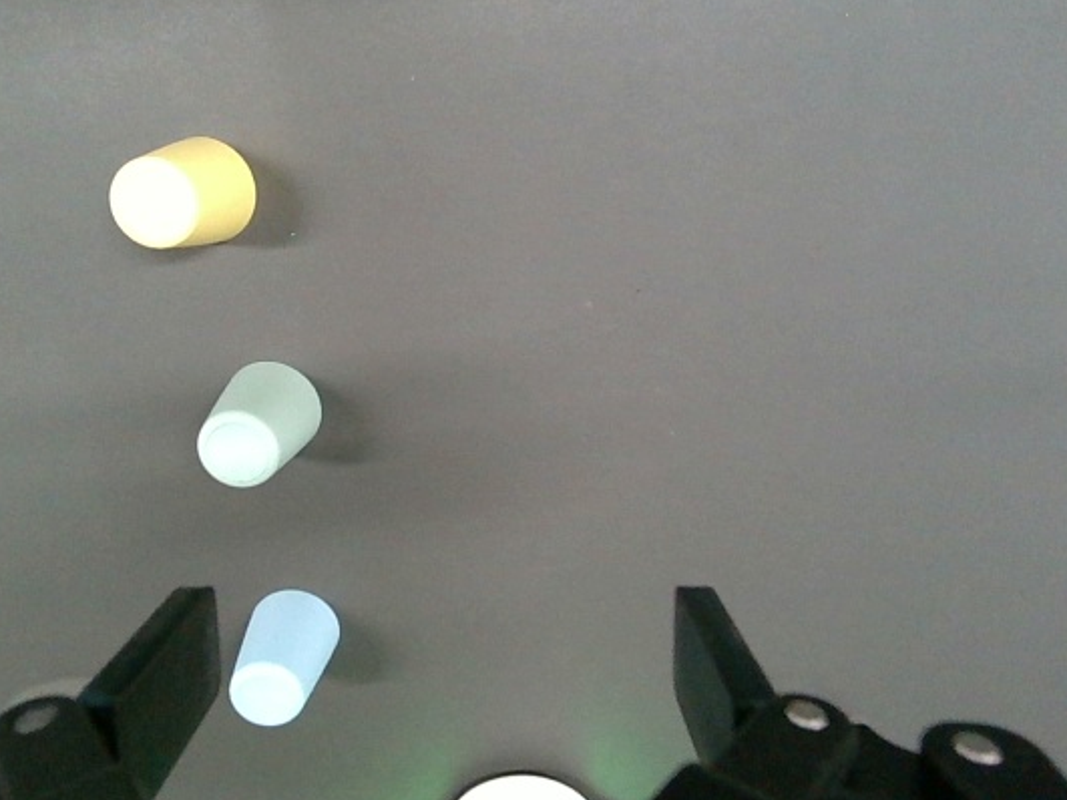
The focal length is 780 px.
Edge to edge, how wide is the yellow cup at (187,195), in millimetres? Roughly 63 mm
